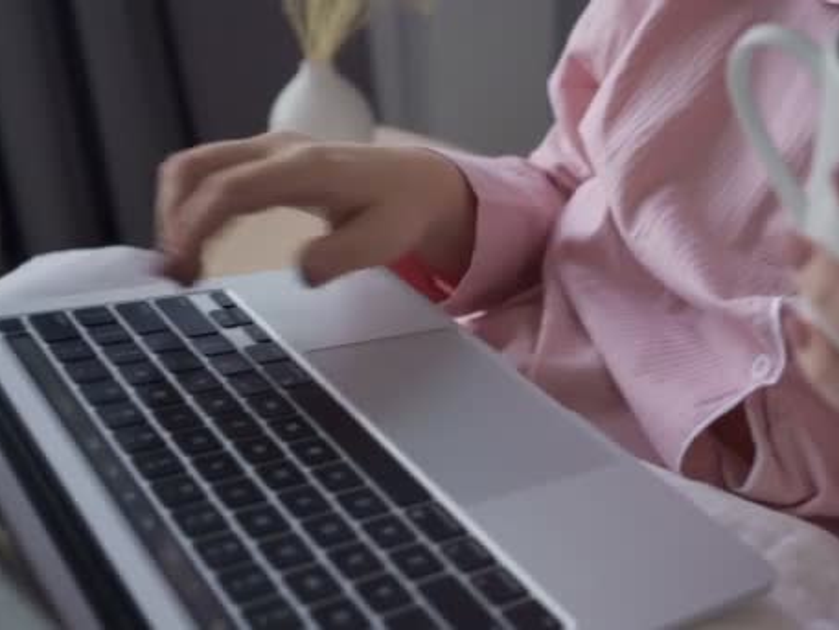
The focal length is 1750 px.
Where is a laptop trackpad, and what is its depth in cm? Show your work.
Position in the image: (462, 415)
Opposite edges: (311, 352), (609, 463)
Apparent span = √((609 − 311)² + (463 − 352)²) = 318 px
Physical span ≈ 14.3 cm
Depth = focal length × physical span ÷ apparent span = 1750 × 14.3 ÷ 318 = 78.7 cm
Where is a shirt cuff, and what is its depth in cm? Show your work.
Position in the image: (499, 233)
Opposite edges: (490, 306), (508, 159)
Apparent span = √((508 − 490)² + (306 − 159)²) = 148 px
Physical span ≈ 8.5 cm
Depth = focal length × physical span ÷ apparent span = 1750 × 8.5 ÷ 148 = 100.5 cm
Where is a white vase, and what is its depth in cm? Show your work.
Position in the image: (322, 105)
Opposite edges: (280, 93), (374, 120)
Apparent span = √((374 − 280)² + (120 − 93)²) = 98 px
Physical span ≈ 7.9 cm
Depth = focal length × physical span ÷ apparent span = 1750 × 7.9 ÷ 98 = 141.1 cm
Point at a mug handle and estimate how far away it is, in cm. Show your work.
Position in the image: (753, 107)
Opposite edges: (762, 26), (799, 223)
Apparent span = √((799 − 762)² + (223 − 26)²) = 200 px
Physical span ≈ 6.8 cm
Depth = focal length × physical span ÷ apparent span = 1750 × 6.8 ÷ 200 = 59.5 cm
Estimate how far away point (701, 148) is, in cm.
93.6
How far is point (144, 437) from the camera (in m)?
0.749
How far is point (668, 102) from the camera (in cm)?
94.7
